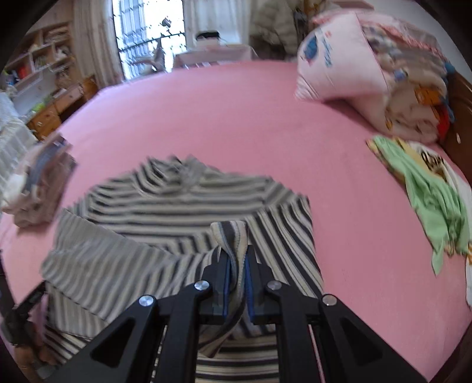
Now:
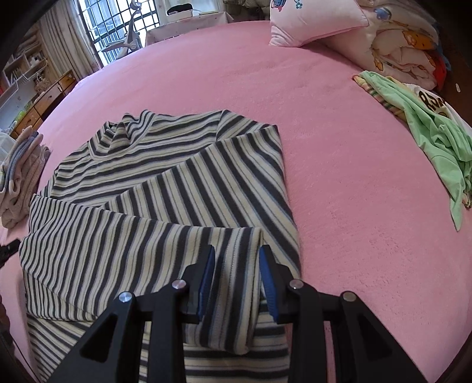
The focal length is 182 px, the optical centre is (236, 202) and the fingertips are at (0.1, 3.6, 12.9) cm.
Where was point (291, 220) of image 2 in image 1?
[320, 275]
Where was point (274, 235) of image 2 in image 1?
[310, 285]
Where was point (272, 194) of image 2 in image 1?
[307, 255]
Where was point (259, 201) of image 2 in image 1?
[298, 259]
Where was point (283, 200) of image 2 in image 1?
[315, 260]
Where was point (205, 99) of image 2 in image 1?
[248, 159]
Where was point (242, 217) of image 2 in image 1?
[286, 269]
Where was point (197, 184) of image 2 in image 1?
[252, 242]
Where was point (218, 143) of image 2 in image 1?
[267, 210]
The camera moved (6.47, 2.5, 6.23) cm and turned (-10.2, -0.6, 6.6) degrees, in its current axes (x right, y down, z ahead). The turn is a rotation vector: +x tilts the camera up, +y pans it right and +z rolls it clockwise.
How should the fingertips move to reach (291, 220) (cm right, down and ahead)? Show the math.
In image 1: (320, 275)
Lens distortion: too large to triangulate
Estimated depth ~ 13.6 cm
Right of the camera = (x - centre x) * depth / focal length = (291 - 236) * 13.6 / 182 = 4.1 cm
Down from the camera = (y - centre y) * depth / focal length = (220 - 202) * 13.6 / 182 = 1.3 cm
From the fingertips = (right, down, depth) - fingertips = (4.1, 1.3, 13.6) - (0.1, 3.6, 12.9) = (4.0, -2.3, 0.7) cm
Between the fingers? no
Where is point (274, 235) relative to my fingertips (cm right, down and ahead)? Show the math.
In image 1: (310, 285)
Lens distortion: too large to triangulate
Estimated depth ~ 13.5 cm
Right of the camera = (x - centre x) * depth / focal length = (274 - 236) * 13.5 / 182 = 2.8 cm
Down from the camera = (y - centre y) * depth / focal length = (235 - 202) * 13.5 / 182 = 2.4 cm
From the fingertips = (right, down, depth) - fingertips = (2.8, 2.4, 13.5) - (0.1, 3.6, 12.9) = (2.7, -1.2, 0.6) cm
Between the fingers? maybe
